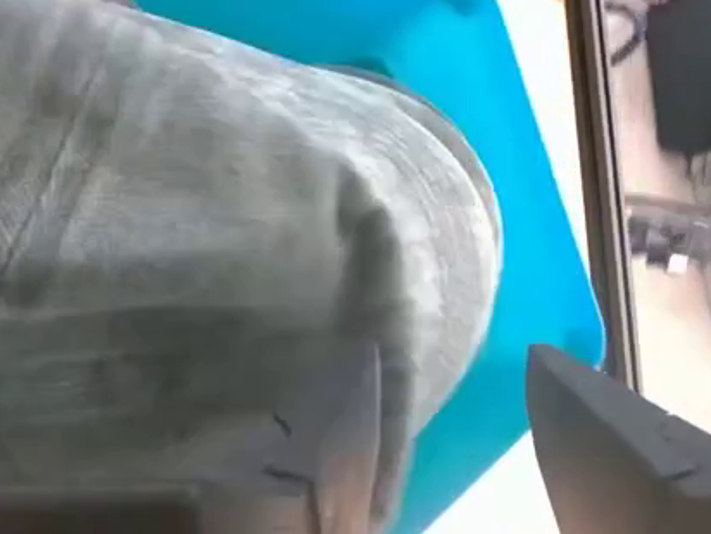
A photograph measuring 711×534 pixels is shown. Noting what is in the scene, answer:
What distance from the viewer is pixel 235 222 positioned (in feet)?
0.329

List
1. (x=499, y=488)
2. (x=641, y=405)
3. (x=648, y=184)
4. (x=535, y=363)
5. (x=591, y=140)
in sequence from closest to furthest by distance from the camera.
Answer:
(x=641, y=405), (x=535, y=363), (x=499, y=488), (x=591, y=140), (x=648, y=184)

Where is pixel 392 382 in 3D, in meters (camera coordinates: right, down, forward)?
(0.007, 0.022, 0.108)

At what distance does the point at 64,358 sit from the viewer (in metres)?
0.100

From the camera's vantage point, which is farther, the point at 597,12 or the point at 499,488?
the point at 597,12

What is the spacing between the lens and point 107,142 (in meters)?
0.096

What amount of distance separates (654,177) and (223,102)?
2318 mm

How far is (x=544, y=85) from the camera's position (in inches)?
14.06

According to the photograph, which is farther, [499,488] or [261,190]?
[499,488]

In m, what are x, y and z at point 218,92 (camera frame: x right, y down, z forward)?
(-0.023, -0.030, 0.099)

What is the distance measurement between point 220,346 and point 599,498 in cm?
6.8

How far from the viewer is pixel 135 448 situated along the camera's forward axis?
0.343 ft

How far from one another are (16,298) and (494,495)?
269mm

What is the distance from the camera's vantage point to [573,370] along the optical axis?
0.087m

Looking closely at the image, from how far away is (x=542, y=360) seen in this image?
94 millimetres

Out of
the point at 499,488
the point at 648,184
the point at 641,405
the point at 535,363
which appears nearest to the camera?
the point at 641,405

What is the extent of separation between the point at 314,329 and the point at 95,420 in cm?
4.1

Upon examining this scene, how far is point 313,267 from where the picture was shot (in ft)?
0.340

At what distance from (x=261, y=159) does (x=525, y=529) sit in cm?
29.2

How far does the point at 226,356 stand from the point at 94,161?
0.040 meters

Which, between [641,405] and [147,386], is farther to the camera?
[147,386]

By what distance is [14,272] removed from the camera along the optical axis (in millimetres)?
93

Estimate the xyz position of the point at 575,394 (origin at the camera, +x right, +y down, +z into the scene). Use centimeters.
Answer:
(3.2, 1.9, 7.9)
